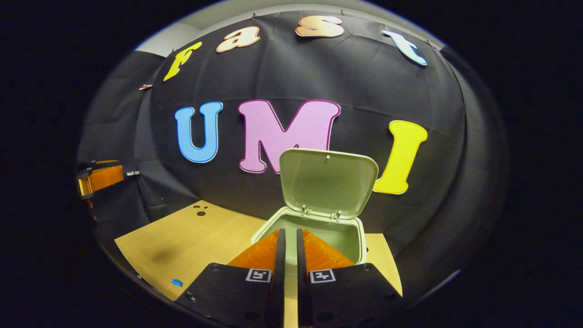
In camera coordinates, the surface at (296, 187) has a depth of 30.4cm.
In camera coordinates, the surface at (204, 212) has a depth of 71.3cm.
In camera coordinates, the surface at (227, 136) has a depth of 52.1cm.
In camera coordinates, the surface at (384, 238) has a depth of 52.0cm.
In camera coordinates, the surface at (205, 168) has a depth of 62.0cm.
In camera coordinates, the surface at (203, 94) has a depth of 46.4cm.
